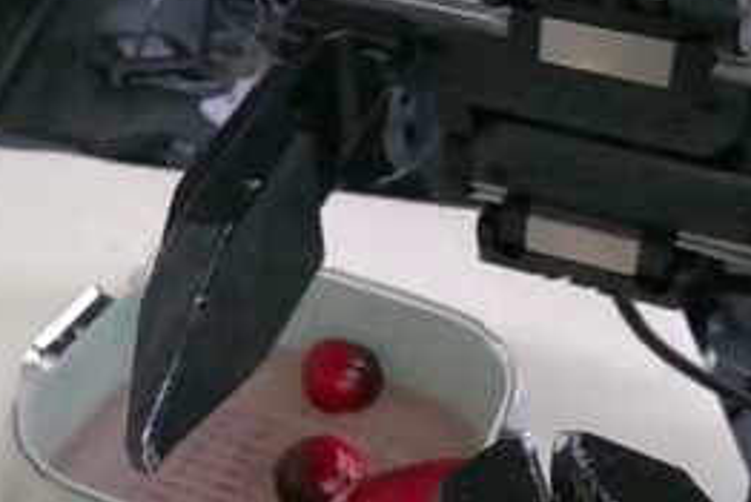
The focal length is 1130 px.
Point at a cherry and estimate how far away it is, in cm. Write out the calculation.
Pixel: (345, 377)
Edge pixels: (302, 375), (382, 375)
Size in the image = 382 - 302 = 80 px
Real size ≈ 3.1 cm
Depth = focal length * real size / size in the image = 1130 * 3.1 / 80 = 43.8 cm
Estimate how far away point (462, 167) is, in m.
0.17
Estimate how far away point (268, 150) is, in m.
0.15
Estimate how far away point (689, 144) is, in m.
0.15
